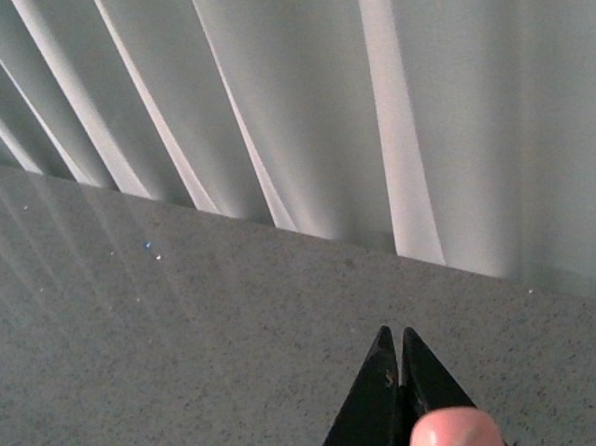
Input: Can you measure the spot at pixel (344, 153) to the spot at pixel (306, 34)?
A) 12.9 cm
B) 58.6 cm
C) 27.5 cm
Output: A
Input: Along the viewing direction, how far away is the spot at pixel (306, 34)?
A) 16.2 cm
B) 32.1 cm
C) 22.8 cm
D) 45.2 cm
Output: D
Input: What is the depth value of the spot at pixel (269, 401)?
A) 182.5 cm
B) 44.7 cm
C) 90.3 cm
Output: B
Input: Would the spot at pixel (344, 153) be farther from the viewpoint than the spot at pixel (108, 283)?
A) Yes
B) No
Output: B
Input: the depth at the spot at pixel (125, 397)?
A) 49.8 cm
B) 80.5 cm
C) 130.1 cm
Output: A
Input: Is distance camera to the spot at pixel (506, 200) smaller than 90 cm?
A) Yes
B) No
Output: A
